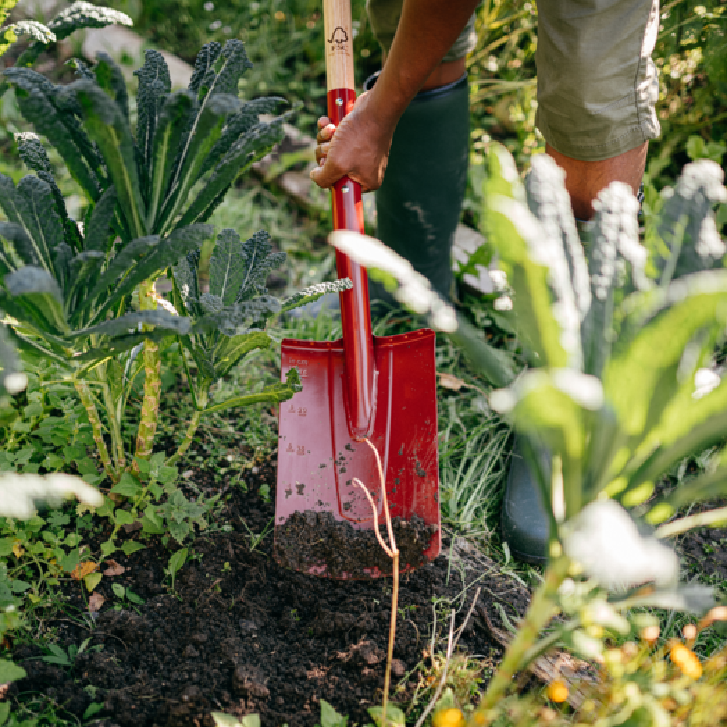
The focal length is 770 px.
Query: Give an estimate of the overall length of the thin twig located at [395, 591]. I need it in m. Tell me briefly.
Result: 0.272 m.
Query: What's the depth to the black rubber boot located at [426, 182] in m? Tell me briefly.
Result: The camera is 1.105 m from the black rubber boot located at [426, 182].
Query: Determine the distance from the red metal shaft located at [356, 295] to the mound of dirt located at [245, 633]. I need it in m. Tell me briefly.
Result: I get 0.382 m.
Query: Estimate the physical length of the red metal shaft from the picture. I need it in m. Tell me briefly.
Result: close to 0.402 m
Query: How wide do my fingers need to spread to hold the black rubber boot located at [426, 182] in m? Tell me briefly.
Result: Maybe 0.118 m.
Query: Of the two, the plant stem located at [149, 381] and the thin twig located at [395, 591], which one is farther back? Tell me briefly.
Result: The plant stem.
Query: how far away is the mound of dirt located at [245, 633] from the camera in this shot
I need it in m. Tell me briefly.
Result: Estimated at 0.757 m.
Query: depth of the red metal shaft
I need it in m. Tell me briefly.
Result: The depth is 0.882 m.
